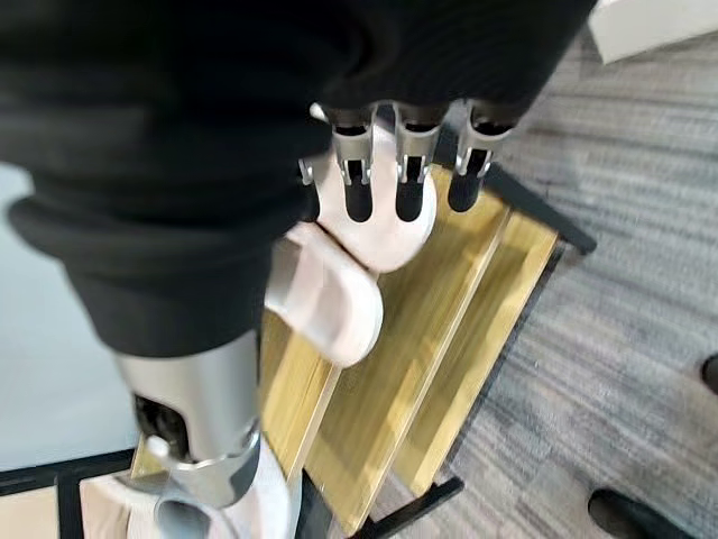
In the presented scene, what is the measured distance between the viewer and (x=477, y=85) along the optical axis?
69mm

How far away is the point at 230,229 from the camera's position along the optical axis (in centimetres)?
4.8

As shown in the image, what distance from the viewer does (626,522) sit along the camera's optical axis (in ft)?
1.573

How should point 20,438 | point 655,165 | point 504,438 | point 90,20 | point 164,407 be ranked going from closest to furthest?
point 90,20, point 164,407, point 20,438, point 655,165, point 504,438

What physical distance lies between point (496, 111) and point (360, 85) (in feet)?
0.158

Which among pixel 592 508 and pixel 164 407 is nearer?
pixel 164 407

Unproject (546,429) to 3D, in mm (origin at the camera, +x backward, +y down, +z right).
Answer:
(-592, 235, 337)

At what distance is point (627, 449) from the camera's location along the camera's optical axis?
51.7cm

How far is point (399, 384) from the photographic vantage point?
0.477 m

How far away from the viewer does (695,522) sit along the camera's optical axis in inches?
17.98

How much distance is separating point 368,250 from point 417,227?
0.143ft

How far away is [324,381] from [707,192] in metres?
0.579

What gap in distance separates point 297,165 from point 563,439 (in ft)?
2.232

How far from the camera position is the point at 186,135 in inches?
1.61

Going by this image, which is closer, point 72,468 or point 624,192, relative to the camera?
point 72,468

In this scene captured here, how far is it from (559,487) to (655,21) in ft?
2.314

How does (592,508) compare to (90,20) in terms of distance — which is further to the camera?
(592,508)

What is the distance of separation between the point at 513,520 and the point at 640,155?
63.1 cm

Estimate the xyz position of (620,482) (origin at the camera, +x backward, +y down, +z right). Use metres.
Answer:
(-0.519, 0.285, 0.406)

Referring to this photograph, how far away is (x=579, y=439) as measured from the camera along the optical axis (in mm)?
560

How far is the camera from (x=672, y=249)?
1.643 ft

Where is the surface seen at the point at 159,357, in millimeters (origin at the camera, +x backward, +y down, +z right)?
(-51, 10, -27)

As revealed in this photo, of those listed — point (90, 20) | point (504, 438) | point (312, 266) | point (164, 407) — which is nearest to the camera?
point (90, 20)
